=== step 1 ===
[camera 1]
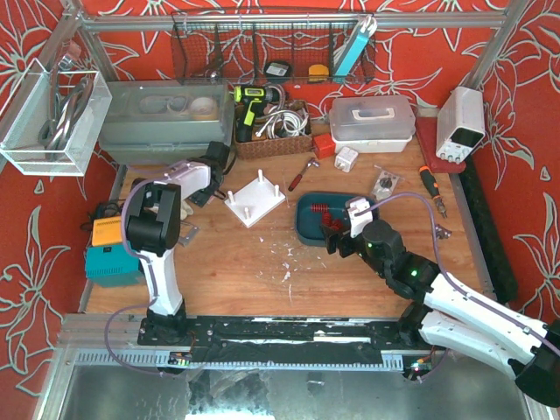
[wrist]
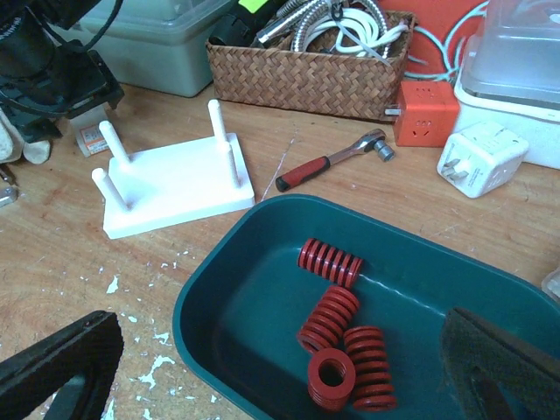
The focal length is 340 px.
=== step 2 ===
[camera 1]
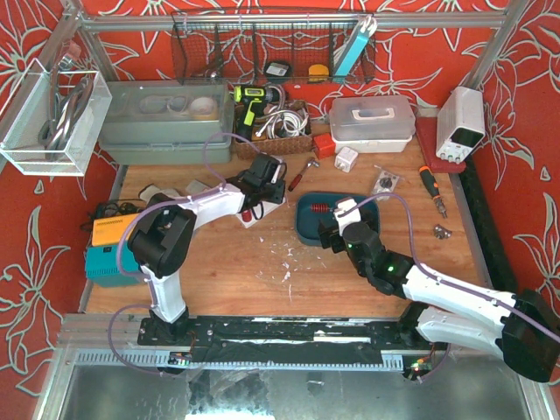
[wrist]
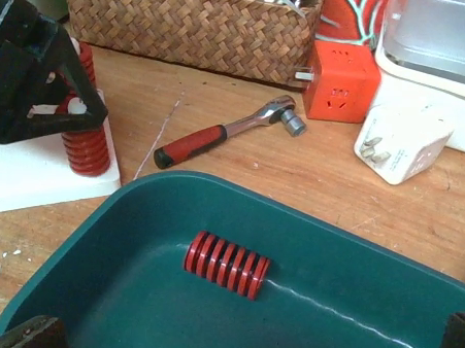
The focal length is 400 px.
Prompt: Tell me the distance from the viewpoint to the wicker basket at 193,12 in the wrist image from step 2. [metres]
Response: 0.388 metres.

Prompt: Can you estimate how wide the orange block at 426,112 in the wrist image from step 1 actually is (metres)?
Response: 0.064 metres.

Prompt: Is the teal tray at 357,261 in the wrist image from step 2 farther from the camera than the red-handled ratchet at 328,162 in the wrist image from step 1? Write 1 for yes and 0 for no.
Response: 0

